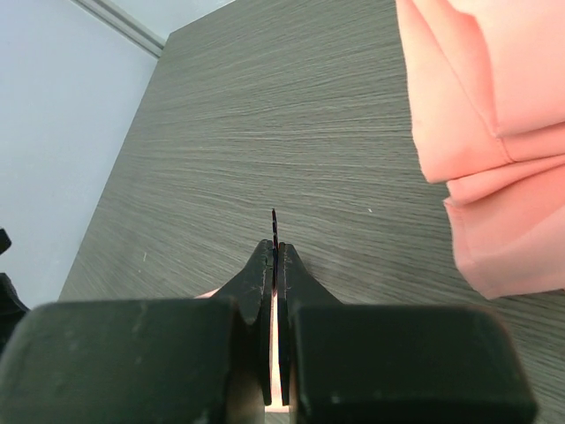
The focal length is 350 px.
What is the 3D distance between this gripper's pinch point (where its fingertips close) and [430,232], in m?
0.10

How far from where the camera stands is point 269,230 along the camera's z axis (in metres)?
0.28

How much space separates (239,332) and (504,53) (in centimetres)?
14.2

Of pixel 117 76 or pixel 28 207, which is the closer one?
pixel 28 207

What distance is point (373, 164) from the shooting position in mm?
232

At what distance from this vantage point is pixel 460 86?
0.560ft

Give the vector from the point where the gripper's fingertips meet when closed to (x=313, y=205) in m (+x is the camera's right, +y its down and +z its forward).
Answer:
(0.025, -0.023, 0.108)

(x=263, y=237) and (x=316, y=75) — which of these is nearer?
(x=263, y=237)

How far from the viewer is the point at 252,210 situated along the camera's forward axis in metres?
0.30

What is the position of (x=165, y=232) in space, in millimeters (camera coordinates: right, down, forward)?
(-135, 24, 394)

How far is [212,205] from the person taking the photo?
34.8 centimetres

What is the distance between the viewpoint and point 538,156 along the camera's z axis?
5.67 inches

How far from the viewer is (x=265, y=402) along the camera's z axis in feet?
0.25

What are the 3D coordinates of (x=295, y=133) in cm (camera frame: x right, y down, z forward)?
(1.0, -6.7, 29.7)

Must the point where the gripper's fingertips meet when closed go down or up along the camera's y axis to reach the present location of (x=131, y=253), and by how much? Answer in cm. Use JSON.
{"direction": "down", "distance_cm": 3.5}

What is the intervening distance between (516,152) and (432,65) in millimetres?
73

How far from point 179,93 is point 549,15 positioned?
0.46 metres

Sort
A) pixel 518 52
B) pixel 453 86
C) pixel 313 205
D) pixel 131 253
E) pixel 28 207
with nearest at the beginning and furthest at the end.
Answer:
pixel 518 52 < pixel 453 86 < pixel 313 205 < pixel 131 253 < pixel 28 207

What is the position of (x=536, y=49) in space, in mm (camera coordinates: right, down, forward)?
(92, -59, 125)

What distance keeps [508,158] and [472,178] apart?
0.054ft

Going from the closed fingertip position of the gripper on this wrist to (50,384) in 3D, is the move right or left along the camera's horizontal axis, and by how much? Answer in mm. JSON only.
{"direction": "left", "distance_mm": 18}

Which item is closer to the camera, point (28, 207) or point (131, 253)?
point (131, 253)

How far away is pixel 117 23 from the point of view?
599mm

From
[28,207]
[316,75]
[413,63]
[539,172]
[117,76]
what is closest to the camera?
[539,172]

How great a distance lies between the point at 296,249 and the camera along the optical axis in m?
0.25

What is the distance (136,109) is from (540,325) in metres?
0.69

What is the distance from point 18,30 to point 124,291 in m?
0.44
